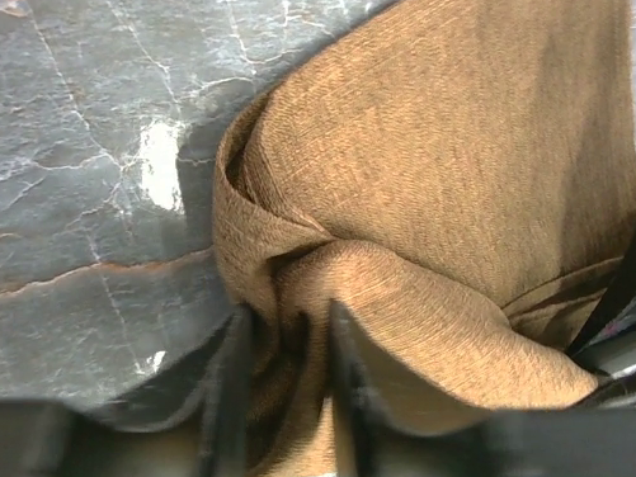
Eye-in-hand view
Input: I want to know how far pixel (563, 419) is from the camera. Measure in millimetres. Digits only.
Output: 34
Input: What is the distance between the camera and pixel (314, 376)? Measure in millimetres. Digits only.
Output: 132
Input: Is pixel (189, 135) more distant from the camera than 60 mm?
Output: yes
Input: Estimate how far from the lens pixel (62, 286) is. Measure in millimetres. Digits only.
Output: 121
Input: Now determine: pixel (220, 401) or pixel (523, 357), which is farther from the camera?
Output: pixel (523, 357)
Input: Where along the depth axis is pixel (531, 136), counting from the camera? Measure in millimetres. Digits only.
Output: 212
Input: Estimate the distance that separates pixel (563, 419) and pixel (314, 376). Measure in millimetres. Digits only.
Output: 102
